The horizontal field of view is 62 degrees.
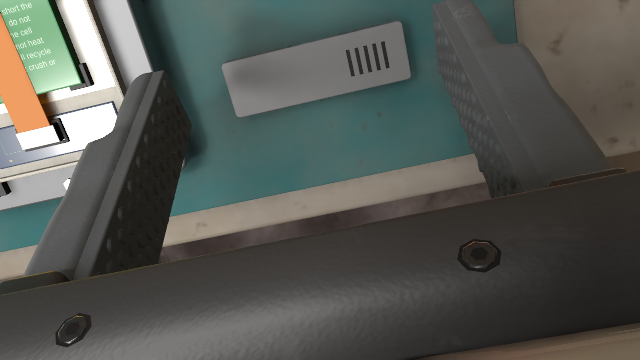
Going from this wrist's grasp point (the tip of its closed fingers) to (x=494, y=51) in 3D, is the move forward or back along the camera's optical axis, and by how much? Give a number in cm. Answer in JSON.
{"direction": "back", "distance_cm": 3.7}

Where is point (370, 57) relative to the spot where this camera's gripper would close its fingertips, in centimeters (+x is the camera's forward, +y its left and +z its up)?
(2.9, -2.2, 1.0)

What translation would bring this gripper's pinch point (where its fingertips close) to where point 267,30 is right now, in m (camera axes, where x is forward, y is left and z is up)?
(0.032, 0.013, 0.020)

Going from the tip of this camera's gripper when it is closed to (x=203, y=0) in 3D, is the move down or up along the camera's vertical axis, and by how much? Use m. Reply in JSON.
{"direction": "up", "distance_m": 0.029}

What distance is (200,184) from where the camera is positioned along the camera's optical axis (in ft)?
0.670

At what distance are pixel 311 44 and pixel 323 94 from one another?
0.057 ft

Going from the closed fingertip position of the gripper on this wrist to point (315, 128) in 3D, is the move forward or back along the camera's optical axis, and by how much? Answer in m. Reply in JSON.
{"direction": "forward", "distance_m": 0.045}

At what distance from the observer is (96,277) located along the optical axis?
7.3cm

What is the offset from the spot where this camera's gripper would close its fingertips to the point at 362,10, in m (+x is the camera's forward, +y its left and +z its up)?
(0.029, -0.019, 0.026)

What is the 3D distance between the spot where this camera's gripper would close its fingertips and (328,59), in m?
0.032

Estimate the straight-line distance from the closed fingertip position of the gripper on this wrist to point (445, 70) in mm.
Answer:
40

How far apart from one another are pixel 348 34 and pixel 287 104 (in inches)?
1.25

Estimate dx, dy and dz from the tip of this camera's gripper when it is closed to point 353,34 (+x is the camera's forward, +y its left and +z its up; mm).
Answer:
(26, -16, 17)

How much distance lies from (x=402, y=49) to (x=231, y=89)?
0.197 feet

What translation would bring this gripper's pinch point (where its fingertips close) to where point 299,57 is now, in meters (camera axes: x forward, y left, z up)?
(0.030, 0.002, 0.010)

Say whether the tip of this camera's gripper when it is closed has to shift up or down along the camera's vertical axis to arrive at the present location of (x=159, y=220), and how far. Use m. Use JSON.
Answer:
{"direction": "down", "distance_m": 0.041}

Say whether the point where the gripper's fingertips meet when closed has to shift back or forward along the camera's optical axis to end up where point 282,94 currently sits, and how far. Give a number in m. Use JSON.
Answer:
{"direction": "forward", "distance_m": 0.035}

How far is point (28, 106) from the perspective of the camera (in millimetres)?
175

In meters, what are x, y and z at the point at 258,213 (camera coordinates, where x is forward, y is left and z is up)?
(0.213, 0.025, -0.013)

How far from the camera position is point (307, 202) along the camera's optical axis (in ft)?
0.688
